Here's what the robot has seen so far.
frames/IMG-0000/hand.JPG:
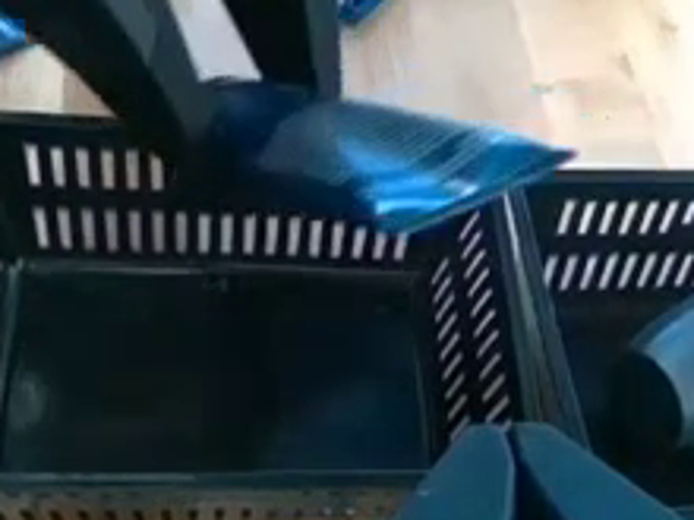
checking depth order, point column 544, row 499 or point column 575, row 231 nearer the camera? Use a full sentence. Between point column 544, row 499 and point column 575, row 231, the one closer to the camera is point column 544, row 499.
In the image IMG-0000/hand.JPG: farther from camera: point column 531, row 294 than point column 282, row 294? no
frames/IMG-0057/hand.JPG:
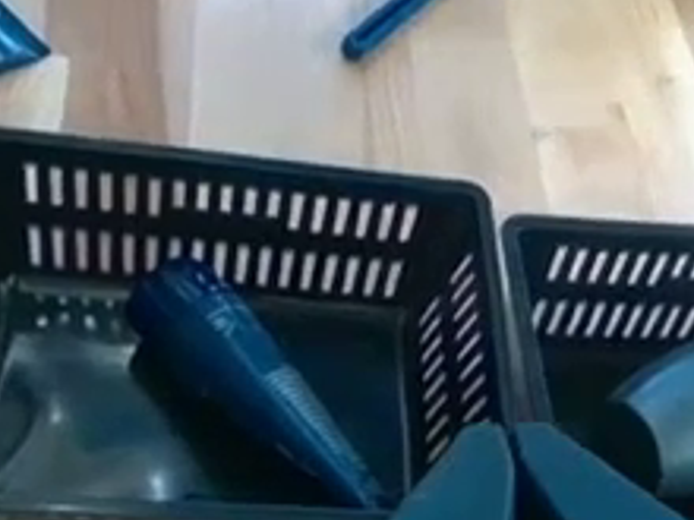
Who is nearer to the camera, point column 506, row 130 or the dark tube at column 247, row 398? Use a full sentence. Between point column 506, row 130 and the dark tube at column 247, row 398, the one that comes first in depth is the dark tube at column 247, row 398.
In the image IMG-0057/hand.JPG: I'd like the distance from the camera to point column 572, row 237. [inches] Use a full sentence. Point column 572, row 237 has a depth from the camera of 11.9 inches.
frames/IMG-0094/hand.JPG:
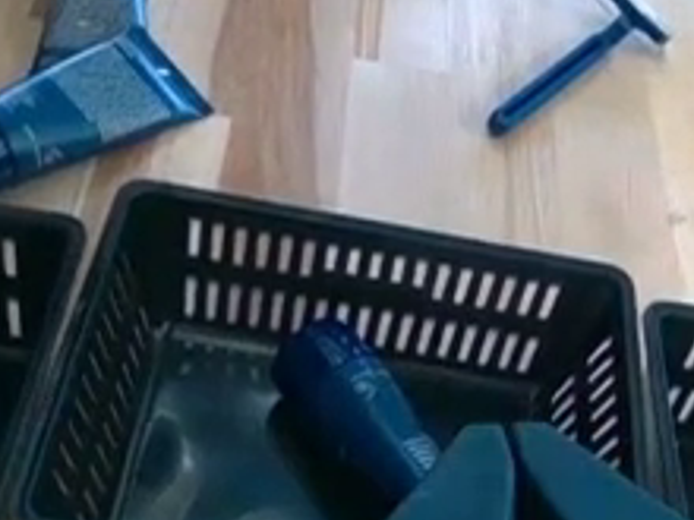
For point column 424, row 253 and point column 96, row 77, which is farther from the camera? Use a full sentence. In this photo, of point column 424, row 253 and point column 96, row 77, the more distant one is point column 96, row 77.
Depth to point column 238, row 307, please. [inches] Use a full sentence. Relative to the camera, point column 238, row 307 sits at a depth of 12.8 inches.
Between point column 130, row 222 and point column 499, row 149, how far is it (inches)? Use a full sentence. The Euclidean distance from point column 499, row 149 to point column 130, row 222 measures 6.7 inches.
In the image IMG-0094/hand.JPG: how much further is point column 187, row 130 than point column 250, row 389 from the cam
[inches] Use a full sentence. The range offset of point column 187, row 130 beyond point column 250, row 389 is 2.8 inches.
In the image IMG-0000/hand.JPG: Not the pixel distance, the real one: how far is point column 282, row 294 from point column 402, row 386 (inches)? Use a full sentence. A string stretched from point column 282, row 294 to point column 402, row 386 would measure 1.9 inches.
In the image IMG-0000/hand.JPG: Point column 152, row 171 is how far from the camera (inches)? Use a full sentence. Seen from the camera, point column 152, row 171 lies at a depth of 11.8 inches.
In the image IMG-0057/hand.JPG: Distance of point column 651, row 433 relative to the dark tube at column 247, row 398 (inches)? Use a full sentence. In the real scene, the dark tube at column 247, row 398 and point column 651, row 433 are separated by 4.4 inches, point to point.
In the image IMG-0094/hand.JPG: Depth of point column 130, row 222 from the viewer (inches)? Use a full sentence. The depth of point column 130, row 222 is 11.8 inches.
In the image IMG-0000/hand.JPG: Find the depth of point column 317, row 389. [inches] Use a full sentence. The distance from the camera to point column 317, row 389 is 12.0 inches.
